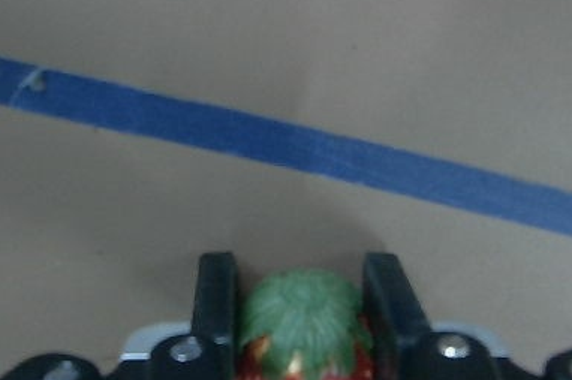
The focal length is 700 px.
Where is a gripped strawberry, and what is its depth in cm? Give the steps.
Location: (306, 376)
Opposite edges: (243, 350), (369, 350)
Size in pixels = 369 - 243 = 126 px
True size ≈ 2.5 cm
Distance from the camera = focal length × true size / size in pixels = 700 × 2.5 / 126 = 13.9 cm
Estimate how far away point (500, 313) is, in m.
0.157
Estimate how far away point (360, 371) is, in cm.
13.4
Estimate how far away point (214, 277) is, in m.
0.142
